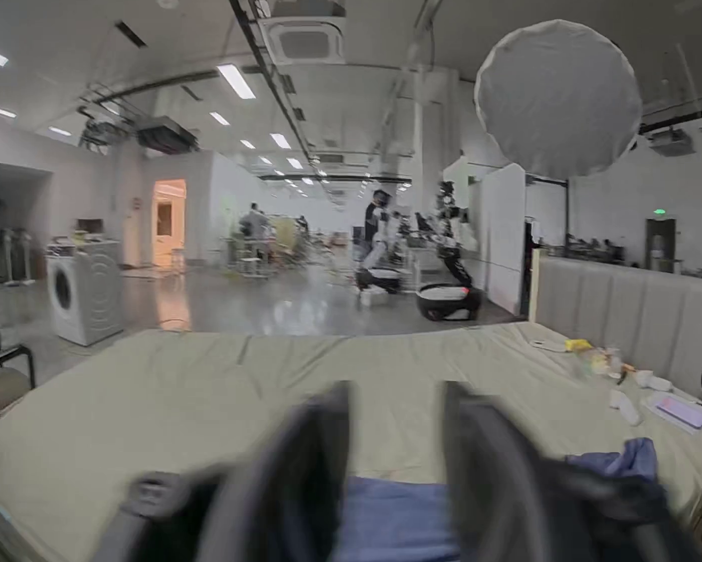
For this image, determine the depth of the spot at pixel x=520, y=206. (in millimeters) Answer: It's about 2580 millimeters away.
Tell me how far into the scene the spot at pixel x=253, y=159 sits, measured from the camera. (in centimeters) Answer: Approximately 755.3 centimeters.
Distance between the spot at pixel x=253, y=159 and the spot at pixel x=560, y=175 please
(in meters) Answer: 8.091 meters
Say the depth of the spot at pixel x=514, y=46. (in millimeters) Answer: Roughly 805 millimeters from the viewpoint.
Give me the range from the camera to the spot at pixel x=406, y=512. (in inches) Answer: It's roughly 14.2 inches from the lens.
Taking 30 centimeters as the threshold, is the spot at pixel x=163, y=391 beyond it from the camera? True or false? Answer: true
